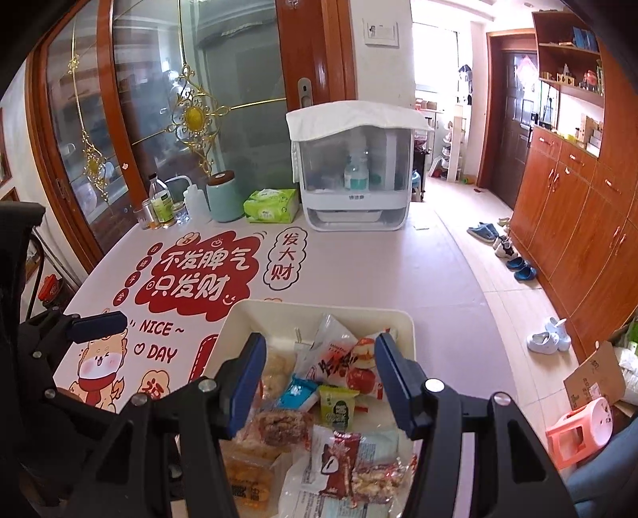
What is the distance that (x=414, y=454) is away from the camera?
0.160 meters

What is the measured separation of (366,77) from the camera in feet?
1.486

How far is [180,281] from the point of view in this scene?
0.496 metres

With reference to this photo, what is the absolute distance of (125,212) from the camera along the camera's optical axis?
1335 millimetres

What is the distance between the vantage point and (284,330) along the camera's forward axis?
0.352m

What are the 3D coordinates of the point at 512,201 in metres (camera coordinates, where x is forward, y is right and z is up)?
(1.970, 2.129, 0.804)

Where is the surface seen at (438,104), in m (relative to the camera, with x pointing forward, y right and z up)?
(2.217, 1.468, 2.103)

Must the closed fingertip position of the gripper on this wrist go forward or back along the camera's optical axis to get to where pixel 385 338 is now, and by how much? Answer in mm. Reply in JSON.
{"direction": "back", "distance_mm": 18}

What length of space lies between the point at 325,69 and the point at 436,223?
19.47 inches

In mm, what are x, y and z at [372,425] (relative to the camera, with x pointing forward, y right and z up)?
(259, 66, -190)

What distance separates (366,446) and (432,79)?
3.383 meters

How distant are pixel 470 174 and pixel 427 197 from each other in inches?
39.93

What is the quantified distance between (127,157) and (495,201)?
3149mm

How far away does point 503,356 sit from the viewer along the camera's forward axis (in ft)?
0.977

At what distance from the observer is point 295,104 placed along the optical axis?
1.747 ft

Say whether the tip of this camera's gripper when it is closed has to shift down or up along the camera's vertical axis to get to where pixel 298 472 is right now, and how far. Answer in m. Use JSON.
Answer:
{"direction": "down", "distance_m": 0.162}

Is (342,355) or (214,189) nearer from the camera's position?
(342,355)

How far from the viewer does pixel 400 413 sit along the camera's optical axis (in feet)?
0.250

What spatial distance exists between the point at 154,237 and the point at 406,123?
2.583 feet

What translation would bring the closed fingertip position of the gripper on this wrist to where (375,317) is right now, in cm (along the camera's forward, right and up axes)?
(17.1, 7.0, -1.8)

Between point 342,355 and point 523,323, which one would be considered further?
point 523,323

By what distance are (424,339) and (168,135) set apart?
2.908ft

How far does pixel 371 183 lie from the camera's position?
486mm

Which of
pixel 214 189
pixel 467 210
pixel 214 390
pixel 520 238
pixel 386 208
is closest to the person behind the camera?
pixel 214 390

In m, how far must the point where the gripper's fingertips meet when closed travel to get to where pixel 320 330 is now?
0.178

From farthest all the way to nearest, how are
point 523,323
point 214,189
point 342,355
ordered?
point 523,323 → point 214,189 → point 342,355

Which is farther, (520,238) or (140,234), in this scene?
(520,238)
